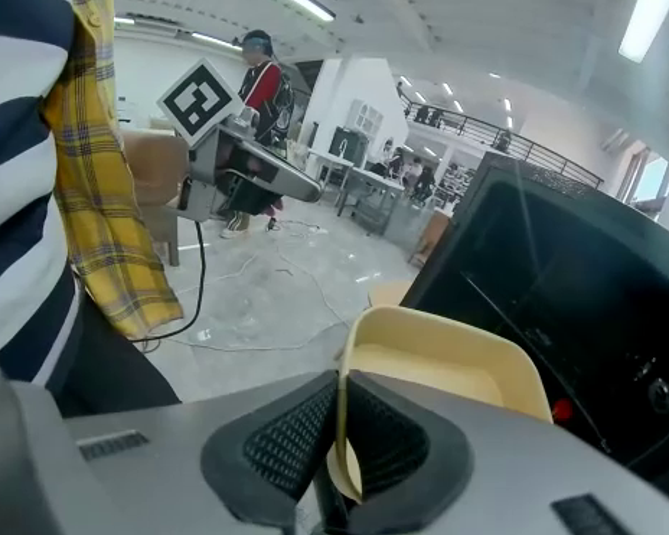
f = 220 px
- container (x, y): <453, 375>
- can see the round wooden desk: False
